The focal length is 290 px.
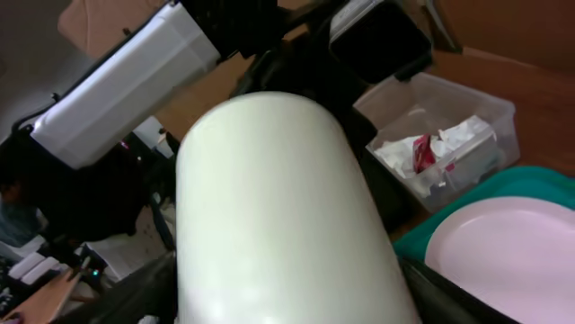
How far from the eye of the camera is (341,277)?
69 millimetres

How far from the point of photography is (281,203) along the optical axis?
7.7 cm

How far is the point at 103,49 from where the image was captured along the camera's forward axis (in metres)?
0.75

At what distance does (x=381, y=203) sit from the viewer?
52.6cm

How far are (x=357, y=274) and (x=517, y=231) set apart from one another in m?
0.41

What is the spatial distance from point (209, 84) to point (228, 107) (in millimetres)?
832

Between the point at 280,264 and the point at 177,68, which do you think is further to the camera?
the point at 177,68

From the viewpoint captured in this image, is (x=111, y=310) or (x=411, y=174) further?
(x=411, y=174)

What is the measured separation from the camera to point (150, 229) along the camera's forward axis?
0.35 m

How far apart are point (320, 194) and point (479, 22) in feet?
2.52

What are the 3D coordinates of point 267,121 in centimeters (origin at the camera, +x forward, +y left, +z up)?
(9.3, 0.6, 1.2)

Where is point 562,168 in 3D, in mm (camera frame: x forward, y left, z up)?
(395, -380, -11)

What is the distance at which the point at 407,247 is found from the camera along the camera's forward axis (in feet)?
1.48

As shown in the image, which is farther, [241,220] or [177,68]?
[177,68]

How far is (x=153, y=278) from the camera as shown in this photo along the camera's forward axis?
0.251ft

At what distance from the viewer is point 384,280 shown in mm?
73

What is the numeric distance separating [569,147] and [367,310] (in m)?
0.52
